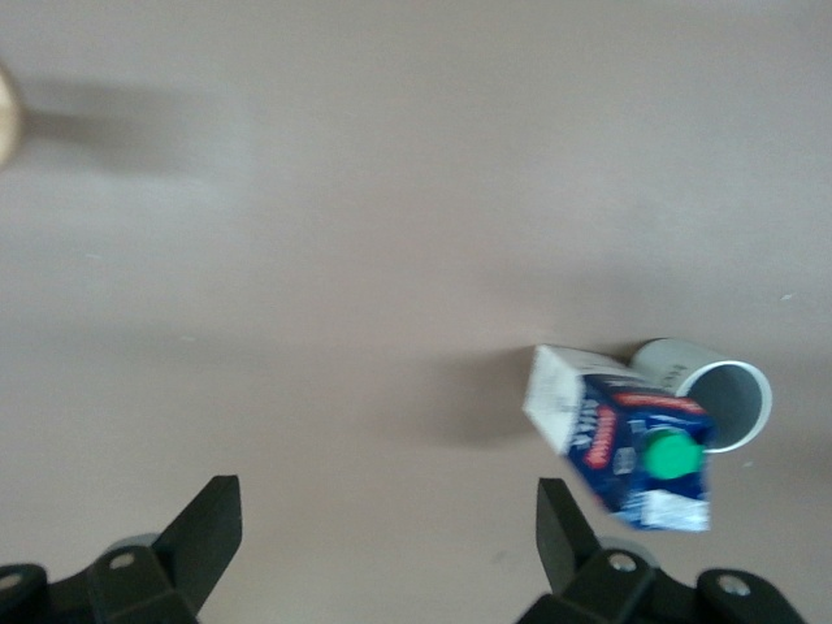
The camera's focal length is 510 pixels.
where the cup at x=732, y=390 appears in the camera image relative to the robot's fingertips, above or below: above
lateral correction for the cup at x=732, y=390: right
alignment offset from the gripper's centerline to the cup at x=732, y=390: right 300 millimetres / down 32 millimetres
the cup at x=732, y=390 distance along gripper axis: 298 millimetres
